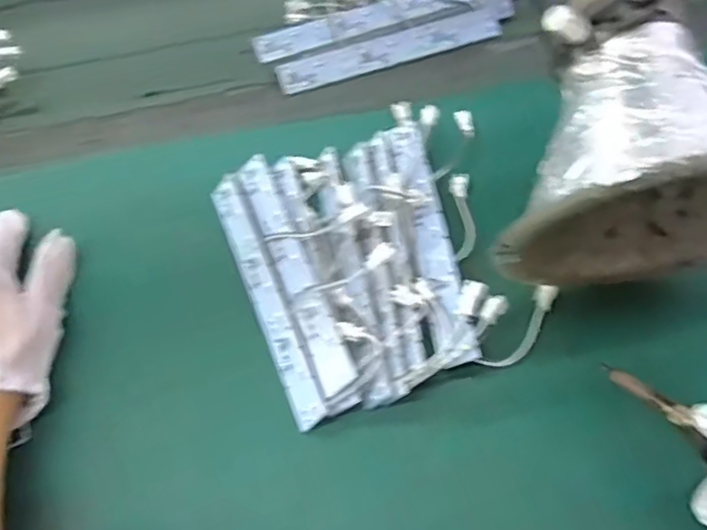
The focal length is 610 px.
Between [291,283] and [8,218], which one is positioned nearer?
[291,283]

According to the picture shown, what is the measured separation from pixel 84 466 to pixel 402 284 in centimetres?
21.4

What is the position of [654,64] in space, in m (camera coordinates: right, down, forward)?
(0.147, -0.098, 0.291)

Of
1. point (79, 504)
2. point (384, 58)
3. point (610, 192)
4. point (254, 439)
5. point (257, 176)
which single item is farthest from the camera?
point (384, 58)

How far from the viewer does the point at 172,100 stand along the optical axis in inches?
21.31

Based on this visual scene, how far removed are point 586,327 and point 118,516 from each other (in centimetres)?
29.9

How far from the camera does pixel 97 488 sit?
14.18 inches

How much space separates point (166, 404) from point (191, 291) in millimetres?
85

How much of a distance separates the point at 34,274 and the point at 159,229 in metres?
0.088

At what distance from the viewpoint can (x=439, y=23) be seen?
1.737 ft

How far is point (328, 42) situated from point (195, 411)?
0.320m

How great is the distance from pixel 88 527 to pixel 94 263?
183mm

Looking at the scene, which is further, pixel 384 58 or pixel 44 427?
pixel 384 58

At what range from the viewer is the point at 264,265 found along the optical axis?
416 mm

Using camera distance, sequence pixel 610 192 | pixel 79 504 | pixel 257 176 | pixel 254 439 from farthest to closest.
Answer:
pixel 257 176 → pixel 254 439 → pixel 79 504 → pixel 610 192

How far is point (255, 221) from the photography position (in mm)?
434

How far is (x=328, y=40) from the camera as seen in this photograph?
0.528 meters

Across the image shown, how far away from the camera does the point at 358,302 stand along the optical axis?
39.0 cm

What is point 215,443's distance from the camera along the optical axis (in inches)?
15.43

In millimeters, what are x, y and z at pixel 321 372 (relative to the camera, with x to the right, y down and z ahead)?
(-18, 64, 367)

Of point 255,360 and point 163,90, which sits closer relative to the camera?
point 255,360

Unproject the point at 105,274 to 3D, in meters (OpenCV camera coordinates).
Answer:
(-0.173, 0.007, 0.446)

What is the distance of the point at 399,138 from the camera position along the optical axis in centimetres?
45.5
